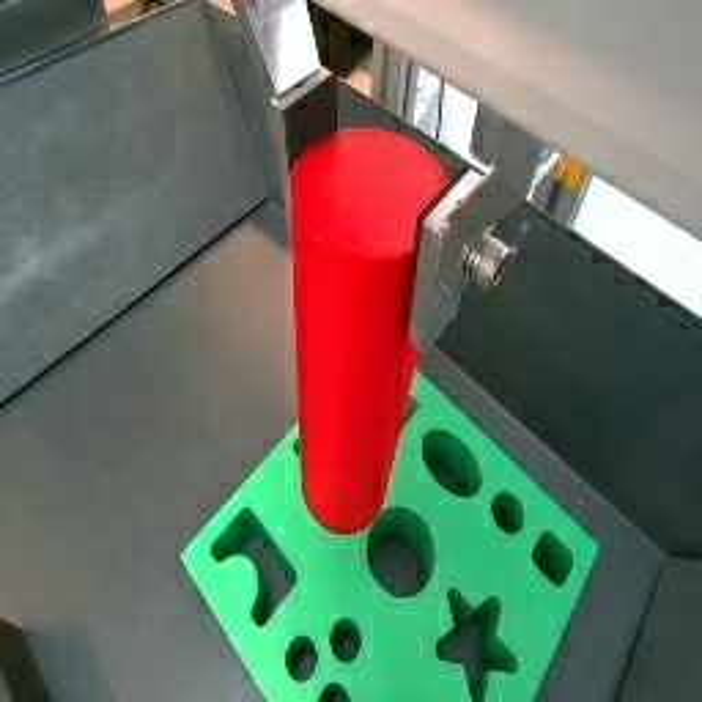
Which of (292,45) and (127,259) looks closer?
(292,45)

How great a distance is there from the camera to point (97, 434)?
0.42 metres

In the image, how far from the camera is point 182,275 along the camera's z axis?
1.711 feet

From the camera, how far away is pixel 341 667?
0.29 m

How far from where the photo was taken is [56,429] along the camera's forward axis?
420 millimetres

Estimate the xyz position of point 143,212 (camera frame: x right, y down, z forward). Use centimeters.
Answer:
(-23.6, -12.3, 50.3)

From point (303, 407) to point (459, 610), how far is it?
220 millimetres

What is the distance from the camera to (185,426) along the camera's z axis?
0.43 metres

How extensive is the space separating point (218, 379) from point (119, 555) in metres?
0.15

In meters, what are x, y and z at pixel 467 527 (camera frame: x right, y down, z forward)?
(0.097, 0.104, 0.333)

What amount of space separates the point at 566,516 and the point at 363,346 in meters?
0.28

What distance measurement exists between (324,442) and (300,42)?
0.11m

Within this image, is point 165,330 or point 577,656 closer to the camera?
point 577,656

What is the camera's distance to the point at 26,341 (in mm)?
440

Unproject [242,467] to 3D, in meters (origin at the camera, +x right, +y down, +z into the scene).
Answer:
(-0.095, 0.083, 0.406)

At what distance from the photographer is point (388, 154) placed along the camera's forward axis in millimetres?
138

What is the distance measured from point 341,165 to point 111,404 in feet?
1.29

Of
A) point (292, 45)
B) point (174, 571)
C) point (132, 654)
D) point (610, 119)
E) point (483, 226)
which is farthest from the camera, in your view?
point (174, 571)

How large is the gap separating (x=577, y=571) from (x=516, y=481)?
0.06m

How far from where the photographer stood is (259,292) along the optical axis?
51.3cm

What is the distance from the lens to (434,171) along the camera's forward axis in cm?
13.5

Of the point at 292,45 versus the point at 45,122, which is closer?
the point at 292,45

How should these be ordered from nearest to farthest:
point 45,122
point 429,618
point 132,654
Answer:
point 429,618 < point 132,654 < point 45,122
